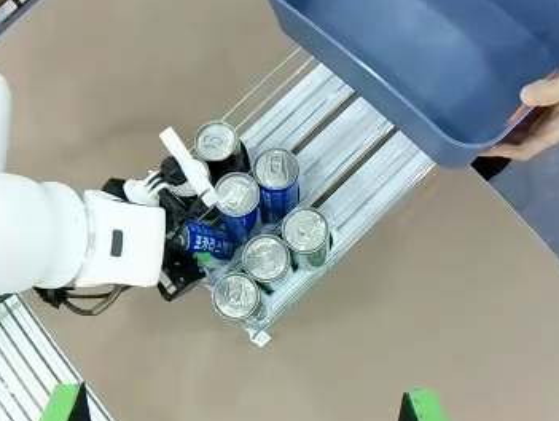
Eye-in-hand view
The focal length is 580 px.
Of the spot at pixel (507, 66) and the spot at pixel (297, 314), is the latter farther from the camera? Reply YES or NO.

YES

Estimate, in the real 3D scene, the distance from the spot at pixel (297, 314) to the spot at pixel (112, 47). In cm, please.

Roughly 50.4 cm.

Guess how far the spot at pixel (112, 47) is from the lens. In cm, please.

Its depth is about 86.4 cm.

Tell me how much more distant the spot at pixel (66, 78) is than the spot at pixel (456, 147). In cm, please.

It's 40.1 cm farther away.

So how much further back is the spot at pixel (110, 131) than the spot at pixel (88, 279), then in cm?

by 39.5 cm

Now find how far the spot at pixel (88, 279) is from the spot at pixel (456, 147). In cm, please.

My estimate is 31.6 cm.

